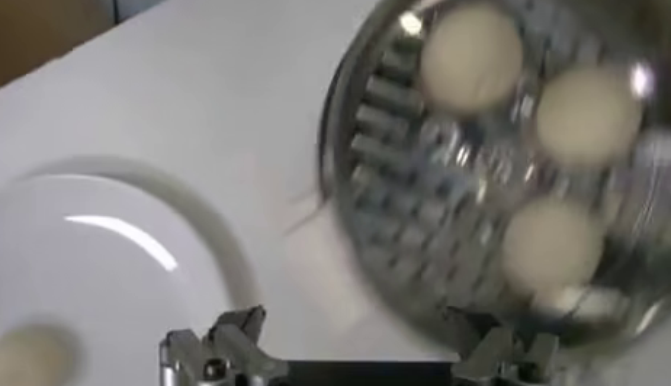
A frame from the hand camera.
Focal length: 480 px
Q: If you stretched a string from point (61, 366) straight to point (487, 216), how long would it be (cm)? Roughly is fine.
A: 45 cm
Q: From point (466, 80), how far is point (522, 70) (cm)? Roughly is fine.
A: 7 cm
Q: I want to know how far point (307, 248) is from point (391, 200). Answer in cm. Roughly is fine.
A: 17 cm
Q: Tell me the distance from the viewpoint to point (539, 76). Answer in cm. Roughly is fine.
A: 38 cm
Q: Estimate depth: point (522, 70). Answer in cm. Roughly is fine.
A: 38 cm
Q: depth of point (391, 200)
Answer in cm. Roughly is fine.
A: 38 cm
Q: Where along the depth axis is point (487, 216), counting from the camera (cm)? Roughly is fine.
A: 38 cm
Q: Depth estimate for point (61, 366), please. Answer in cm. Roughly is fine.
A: 49 cm
